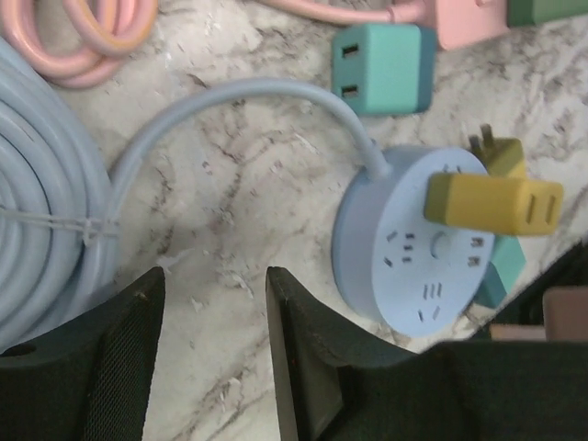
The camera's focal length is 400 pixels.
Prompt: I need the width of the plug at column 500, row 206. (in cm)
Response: 2.5

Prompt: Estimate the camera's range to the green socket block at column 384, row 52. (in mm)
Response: 179

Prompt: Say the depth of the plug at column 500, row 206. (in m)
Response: 0.174

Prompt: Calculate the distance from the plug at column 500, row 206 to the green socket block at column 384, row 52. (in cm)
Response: 8.5

